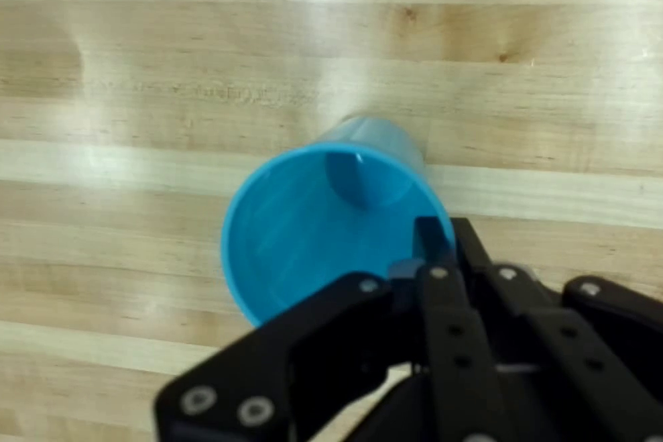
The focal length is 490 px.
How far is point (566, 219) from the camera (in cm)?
25.8
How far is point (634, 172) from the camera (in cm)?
24.5
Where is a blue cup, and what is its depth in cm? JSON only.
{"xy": [326, 206], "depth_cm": 25.0}
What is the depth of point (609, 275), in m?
0.264
